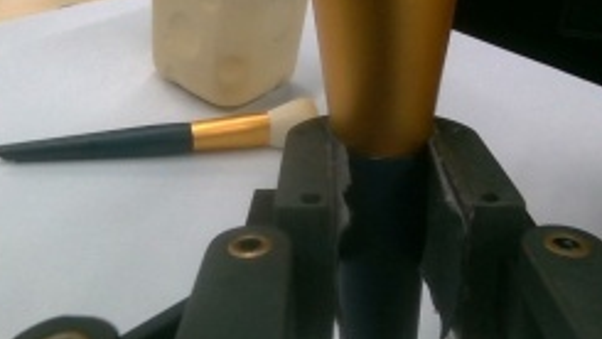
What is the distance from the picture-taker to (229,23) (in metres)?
0.31

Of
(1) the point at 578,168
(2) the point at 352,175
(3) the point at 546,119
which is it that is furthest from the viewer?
(3) the point at 546,119

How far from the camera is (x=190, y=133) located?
1.000ft

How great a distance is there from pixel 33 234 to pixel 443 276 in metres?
0.23

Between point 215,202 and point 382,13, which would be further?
point 215,202

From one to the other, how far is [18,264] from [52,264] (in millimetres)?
14

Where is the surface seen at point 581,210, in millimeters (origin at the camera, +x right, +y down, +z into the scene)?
(178, 26, 332)

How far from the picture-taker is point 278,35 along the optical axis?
339 millimetres

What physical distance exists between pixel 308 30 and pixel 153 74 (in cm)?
16.4

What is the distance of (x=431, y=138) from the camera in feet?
0.27

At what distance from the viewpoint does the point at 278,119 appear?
31.8 cm

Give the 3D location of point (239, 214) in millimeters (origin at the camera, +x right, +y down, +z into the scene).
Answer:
(-31, 23, 280)

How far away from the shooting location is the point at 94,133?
0.29m

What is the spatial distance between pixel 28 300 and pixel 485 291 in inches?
8.19

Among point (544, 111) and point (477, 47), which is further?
point (477, 47)

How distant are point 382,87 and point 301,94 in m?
0.32

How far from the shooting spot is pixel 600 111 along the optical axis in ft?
1.47

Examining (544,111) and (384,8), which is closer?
(384,8)

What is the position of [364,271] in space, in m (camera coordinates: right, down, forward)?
(0.010, 0.016, 0.087)

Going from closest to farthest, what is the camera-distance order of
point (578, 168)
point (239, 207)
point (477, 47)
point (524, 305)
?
1. point (524, 305)
2. point (239, 207)
3. point (578, 168)
4. point (477, 47)

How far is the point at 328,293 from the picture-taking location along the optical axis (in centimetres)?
7.2

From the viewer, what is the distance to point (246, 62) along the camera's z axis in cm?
33.0

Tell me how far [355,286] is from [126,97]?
0.29 metres
